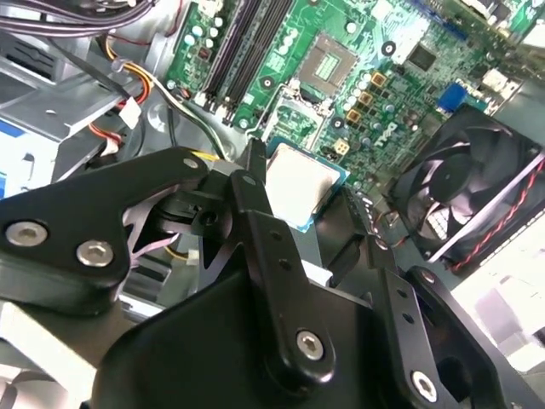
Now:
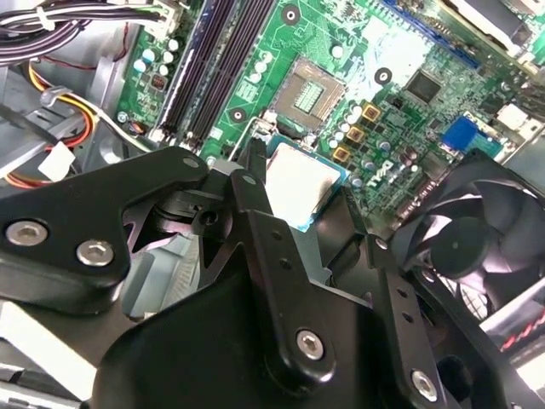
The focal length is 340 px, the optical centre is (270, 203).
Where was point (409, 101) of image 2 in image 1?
[410, 70]
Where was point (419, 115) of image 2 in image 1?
[418, 82]
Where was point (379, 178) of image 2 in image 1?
[385, 138]
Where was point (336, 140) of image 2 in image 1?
[349, 103]
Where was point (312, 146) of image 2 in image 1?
[329, 110]
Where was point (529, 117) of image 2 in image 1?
[509, 80]
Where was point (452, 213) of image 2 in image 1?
[445, 155]
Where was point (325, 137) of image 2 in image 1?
[340, 102]
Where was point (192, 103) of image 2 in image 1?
[230, 72]
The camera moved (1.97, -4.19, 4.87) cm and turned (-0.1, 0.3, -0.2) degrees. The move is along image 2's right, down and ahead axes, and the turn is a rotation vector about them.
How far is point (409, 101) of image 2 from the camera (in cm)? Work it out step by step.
Match in image 1: (410, 70)
Lens distortion: small
Without the rotation = (410, 70) rotated by (0.1, -0.3, 0.2) degrees = (408, 70)
Shift in y = 70 - 101 = -31 px
Pixels from centre = 70 - 203 = -133 px
Depth = (focal length × move down - pixels from centre × move ahead) / shift = (340 × (-4.19) - (-133) × 4.87) / (-31) = (-1424.6 - (-647.71)) / (-31) = -776.89 / (-31) = 25.1 cm
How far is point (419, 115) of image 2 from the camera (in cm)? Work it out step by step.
Match in image 1: (418, 82)
Lens distortion: small
Without the rotation = (418, 82) rotated by (0.1, -0.3, 0.2) degrees = (416, 82)
Shift in y = 82 - 115 = -33 px
Pixels from centre = 82 - 203 = -121 px
Depth = (focal length × move down - pixels from centre × move ahead) / shift = (340 × (-4.19) - (-121) × 4.87) / (-33) = (-1424.6 - (-589.27)) / (-33) = -835.33 / (-33) = 25.3 cm
